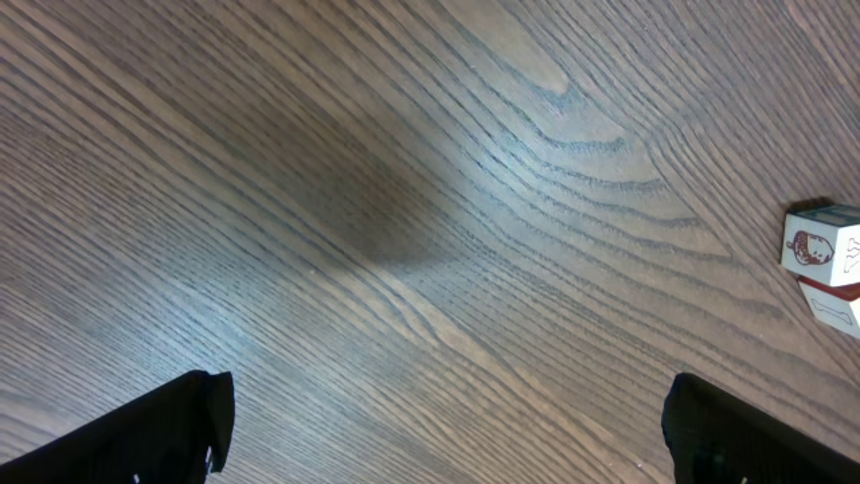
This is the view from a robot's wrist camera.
sideways alignment to the pale hammer-printed wooden cube at <823, 229>: right: 191 mm
fingers to the pale hammer-printed wooden cube at <823, 229> forward along the gripper's pointing direction: 122 mm
